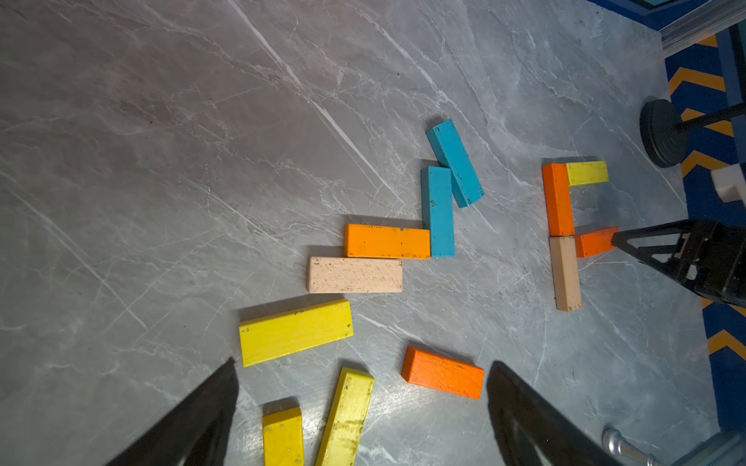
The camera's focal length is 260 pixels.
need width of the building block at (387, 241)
approximately 28 mm
